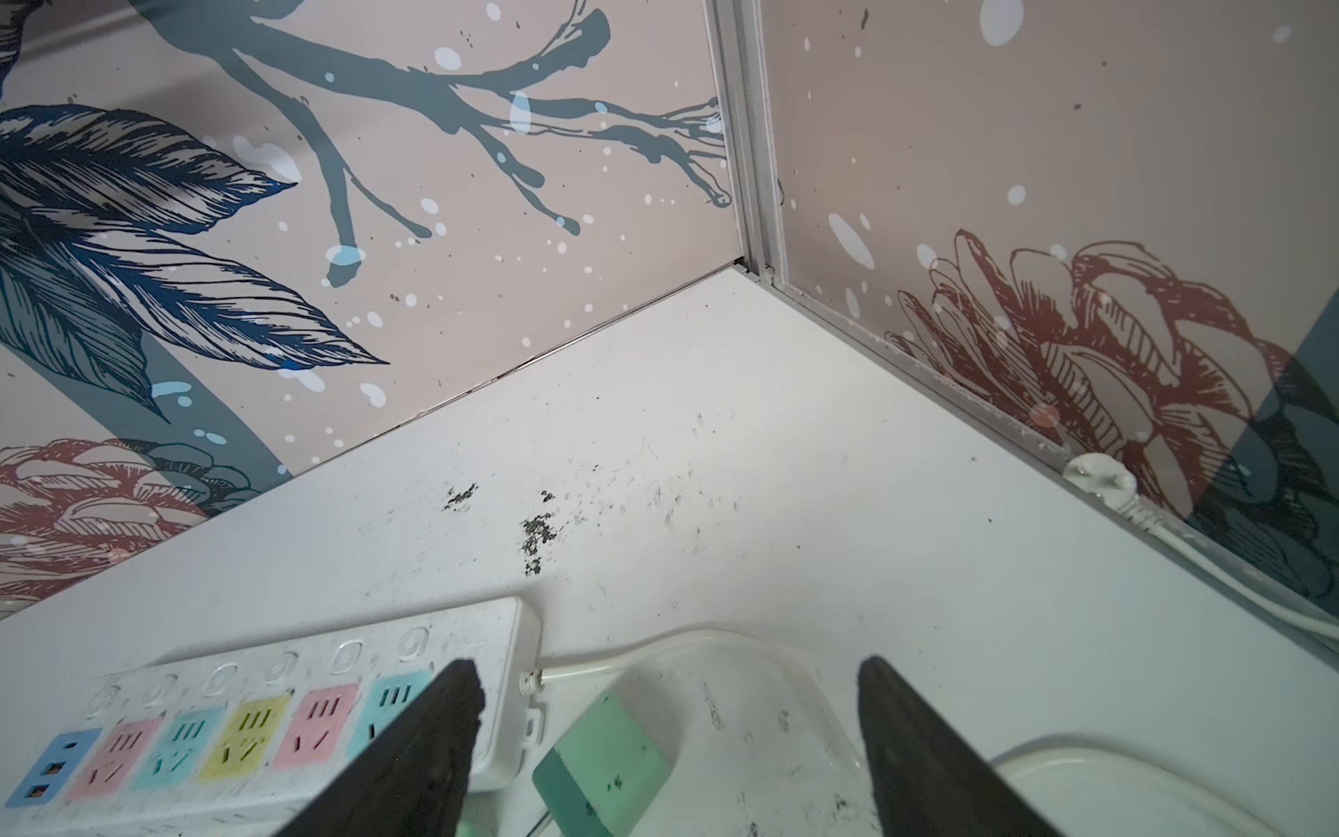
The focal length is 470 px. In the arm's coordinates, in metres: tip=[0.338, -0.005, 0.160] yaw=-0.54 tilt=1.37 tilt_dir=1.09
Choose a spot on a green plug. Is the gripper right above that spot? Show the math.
Green plug: pixel (601, 762)
Going straight down, the gripper lands: below the image
Gap right in the image ≈ -0.060 m
Gap up in the image ≈ 0.025 m
Image right, in the arm's axes = (cos(yaw), sin(yaw)) = (cos(-0.54), sin(-0.54)) = (0.858, -0.514)
Image up, in the arm's axes = (-sin(yaw), cos(yaw)) = (0.514, 0.858)
Move = gap right × image right + gap up × image up = -0.060 × (0.858, -0.514) + 0.025 × (0.514, 0.858) = (-0.039, 0.052) m
Goal = tip + move = (0.338, -0.005) + (-0.039, 0.052) = (0.299, 0.047) m
Distance to move = √((-0.039)² + 0.052²) = 0.065 m
Lined up (within 0.02 m)? 0.065 ≥ 0.02, so no
